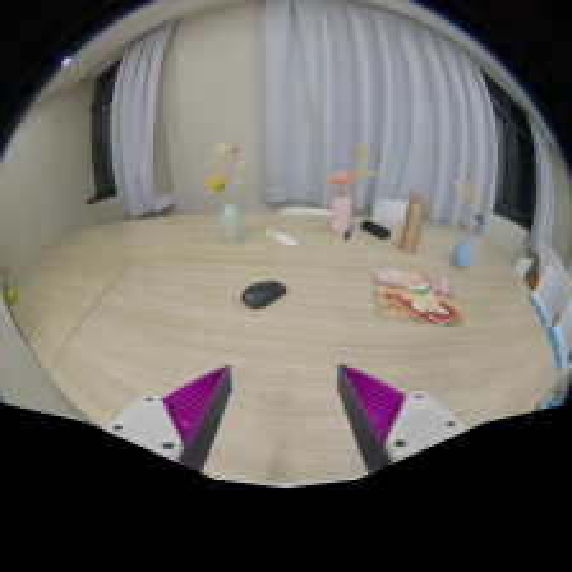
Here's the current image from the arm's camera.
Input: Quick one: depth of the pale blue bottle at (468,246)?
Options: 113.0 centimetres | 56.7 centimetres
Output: 56.7 centimetres
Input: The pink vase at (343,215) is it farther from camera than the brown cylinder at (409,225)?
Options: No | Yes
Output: Yes
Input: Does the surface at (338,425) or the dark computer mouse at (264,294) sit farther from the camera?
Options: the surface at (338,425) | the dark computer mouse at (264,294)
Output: the dark computer mouse at (264,294)
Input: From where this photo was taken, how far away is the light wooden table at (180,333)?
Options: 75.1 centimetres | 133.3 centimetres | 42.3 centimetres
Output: 42.3 centimetres
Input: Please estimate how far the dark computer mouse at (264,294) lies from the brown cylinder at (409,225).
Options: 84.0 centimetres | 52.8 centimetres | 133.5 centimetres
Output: 52.8 centimetres
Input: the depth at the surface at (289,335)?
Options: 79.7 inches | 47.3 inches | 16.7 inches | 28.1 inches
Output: 16.7 inches
